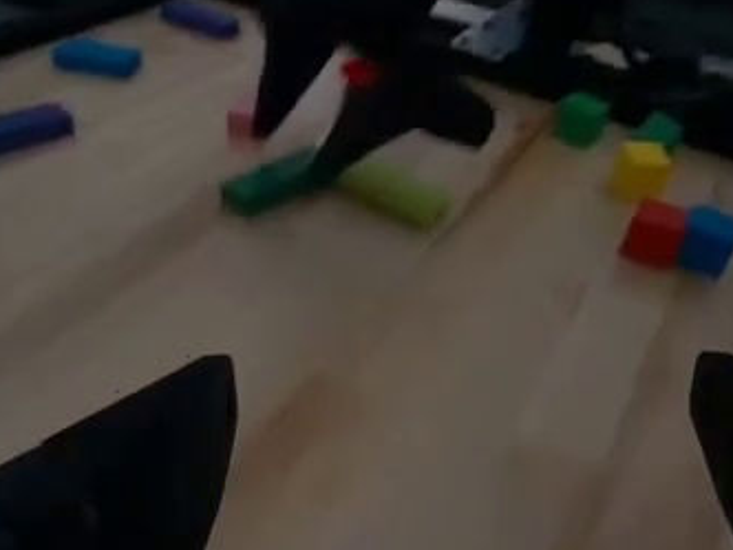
> Planning a pinch grasp on the red cube near (654, 237): how wide is it in centimeters? Digits only.
3.2
> How far off is the yellow cube near (645, 162) from whoever took this picture in centimeters? Digits only.
48.7
> Please determine how far apart the yellow cube near (645, 162) and the red cube near (654, 237) are. Use centimeters. Digits only.
7.5
